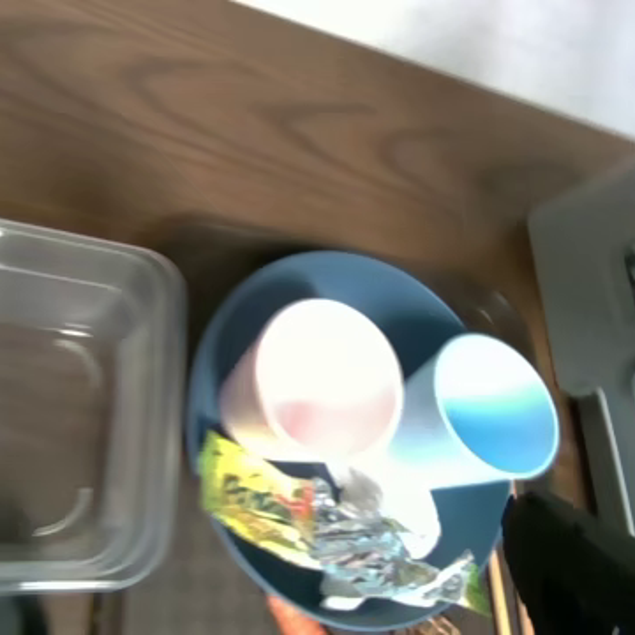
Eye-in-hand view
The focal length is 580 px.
Which side of the light-blue cup at x=459, y=390, right or left in the camera view, faces away from the pink cup at x=311, y=395?
Right

Counting everything to the gripper's left as seen by the camera, is the light-blue cup at x=459, y=390 one of the things counted?
No

